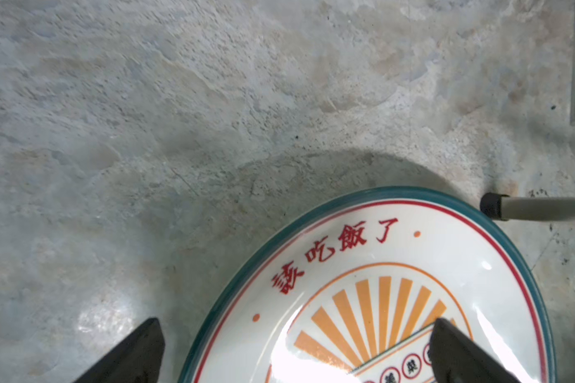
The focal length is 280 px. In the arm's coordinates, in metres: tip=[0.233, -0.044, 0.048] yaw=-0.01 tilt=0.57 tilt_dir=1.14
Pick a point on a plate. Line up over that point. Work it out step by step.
Plate: at (314, 334)
Going straight down, the gripper lands at: (277, 301)
Gap right in the image ~ 0.019 m
Gap up in the image ~ -0.019 m
Image right, in the arm's axes = (cos(yaw), sin(yaw)) = (cos(-0.01), sin(-0.01)) = (1.000, -0.010)
Image up, in the arm's axes = (-sin(yaw), cos(yaw)) = (0.010, 1.000)
Move = gap right * image right + gap up * image up = 0.019 * (1.000, -0.010) + (-0.019) * (0.010, 1.000) = (0.019, -0.019) m
New position = tip + move = (0.233, -0.044) + (0.019, -0.019) = (0.252, -0.063) m
Distance to move = sqrt(0.019**2 + (-0.019)**2) = 0.027 m
Lined up to begin with (within 0.02 m)? 0.027 >= 0.02, so no
